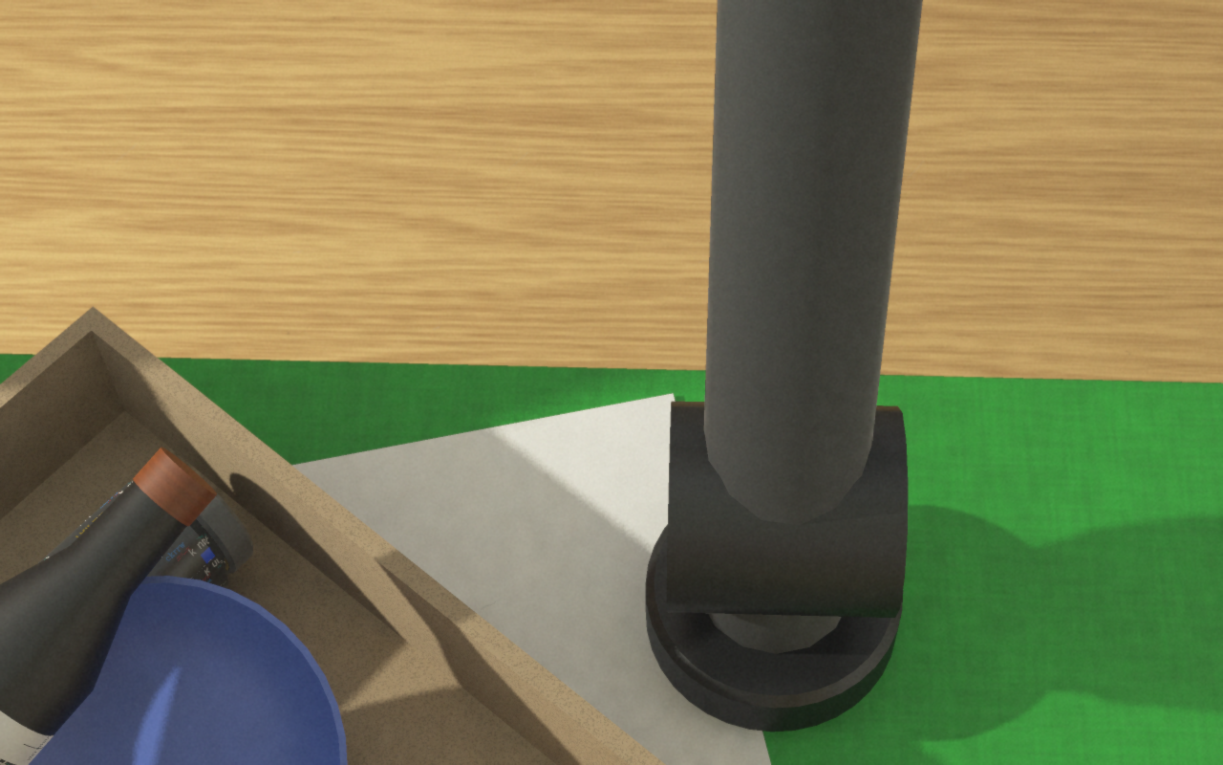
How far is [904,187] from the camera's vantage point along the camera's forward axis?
1865 mm

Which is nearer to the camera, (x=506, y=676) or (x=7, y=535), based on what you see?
(x=506, y=676)

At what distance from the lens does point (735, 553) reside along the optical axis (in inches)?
32.92

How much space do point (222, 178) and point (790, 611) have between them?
3.744 feet

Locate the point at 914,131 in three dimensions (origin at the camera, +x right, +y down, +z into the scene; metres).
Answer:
(0.277, -0.229, 1.899)

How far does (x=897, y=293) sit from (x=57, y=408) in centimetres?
97.2

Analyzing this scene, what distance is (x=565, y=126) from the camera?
190.9 cm

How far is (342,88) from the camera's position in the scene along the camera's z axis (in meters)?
1.938

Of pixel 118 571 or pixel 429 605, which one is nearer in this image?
pixel 118 571

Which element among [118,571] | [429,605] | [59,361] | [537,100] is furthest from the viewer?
[537,100]

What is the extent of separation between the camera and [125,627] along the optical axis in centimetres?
89.3

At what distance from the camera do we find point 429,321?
5.899 feet

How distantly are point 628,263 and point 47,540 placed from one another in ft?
2.956

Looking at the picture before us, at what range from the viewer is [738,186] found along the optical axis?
2.380 feet

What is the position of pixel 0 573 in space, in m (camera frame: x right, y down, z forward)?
(-0.288, 0.090, 0.982)

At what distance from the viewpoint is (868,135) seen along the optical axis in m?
0.699

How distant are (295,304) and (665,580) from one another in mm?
936

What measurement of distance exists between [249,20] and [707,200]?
0.484 meters

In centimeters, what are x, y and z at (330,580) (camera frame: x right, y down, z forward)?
(-13.2, 9.3, 97.7)

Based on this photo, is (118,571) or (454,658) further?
(454,658)

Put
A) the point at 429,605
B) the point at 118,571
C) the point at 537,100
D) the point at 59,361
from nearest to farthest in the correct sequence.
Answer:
the point at 118,571 → the point at 429,605 → the point at 59,361 → the point at 537,100

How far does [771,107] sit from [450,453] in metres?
0.372

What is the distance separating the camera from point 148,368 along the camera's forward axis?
3.135 ft
